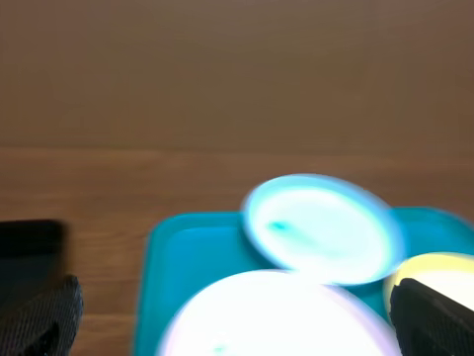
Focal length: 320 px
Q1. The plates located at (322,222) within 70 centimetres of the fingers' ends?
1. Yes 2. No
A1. 1

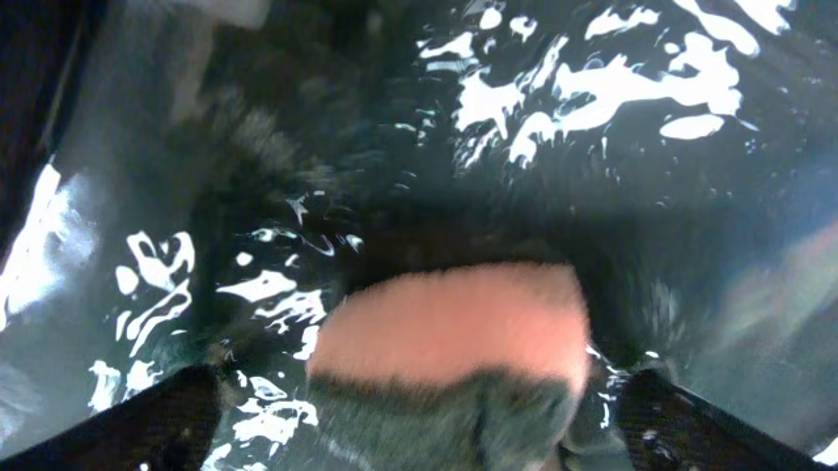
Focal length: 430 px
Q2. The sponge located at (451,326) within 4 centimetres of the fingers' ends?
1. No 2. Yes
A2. 2

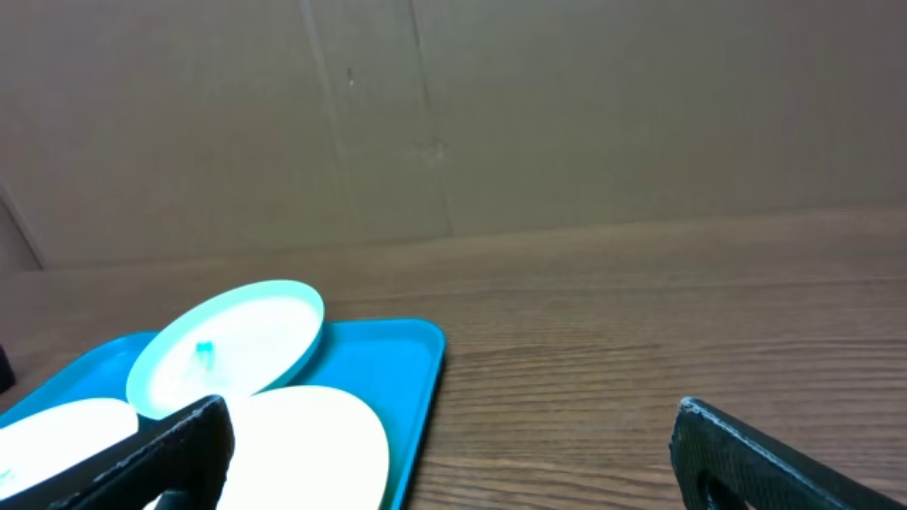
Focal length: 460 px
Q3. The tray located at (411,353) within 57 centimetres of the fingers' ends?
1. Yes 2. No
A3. 1

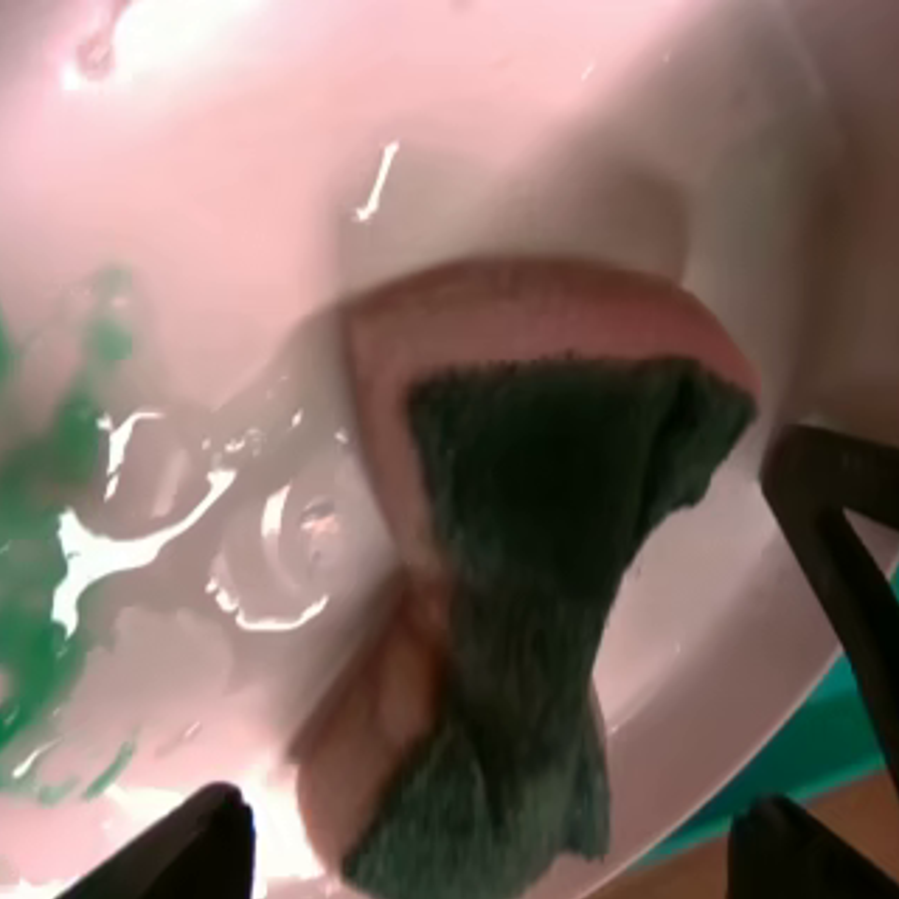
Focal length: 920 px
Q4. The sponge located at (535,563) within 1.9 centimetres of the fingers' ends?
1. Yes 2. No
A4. 2

